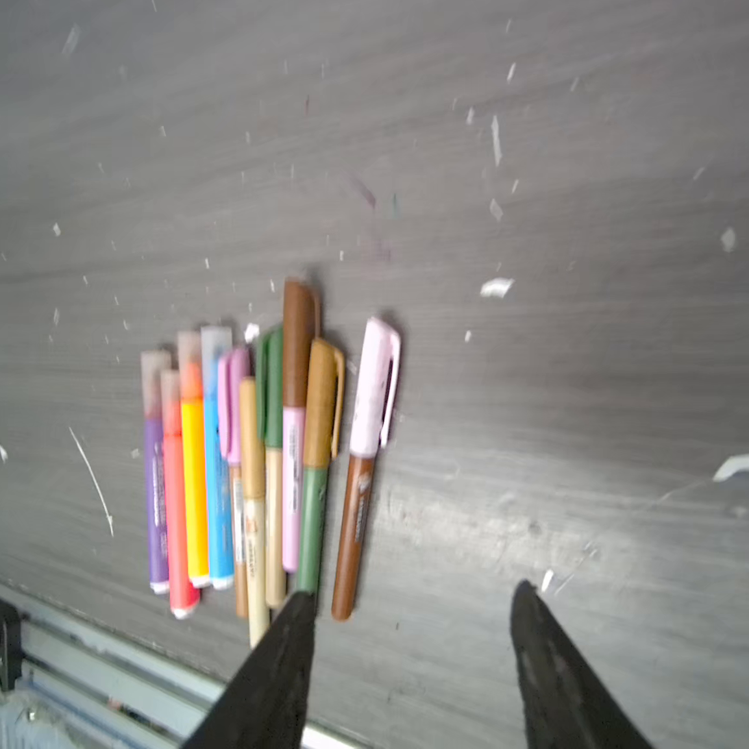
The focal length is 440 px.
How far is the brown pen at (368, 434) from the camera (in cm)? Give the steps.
Physical size ≈ 13.8 cm
Endpoints: (339, 620), (386, 323)
Size in the image = sqrt((386 - 339)^2 + (620 - 323)^2) = 301 px
Depth = focal length * physical size / size in the image = 440 * 13.8 / 301 = 20.2 cm
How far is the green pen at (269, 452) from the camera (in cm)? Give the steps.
Physical size ≈ 13.5 cm
Endpoints: (268, 332), (272, 607)
Size in the image = sqrt((272 - 268)^2 + (607 - 332)^2) = 275 px
Depth = focal length * physical size / size in the image = 440 * 13.5 / 275 = 21.6 cm
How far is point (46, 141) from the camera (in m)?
0.31
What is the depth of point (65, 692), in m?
0.32
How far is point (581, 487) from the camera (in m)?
0.17
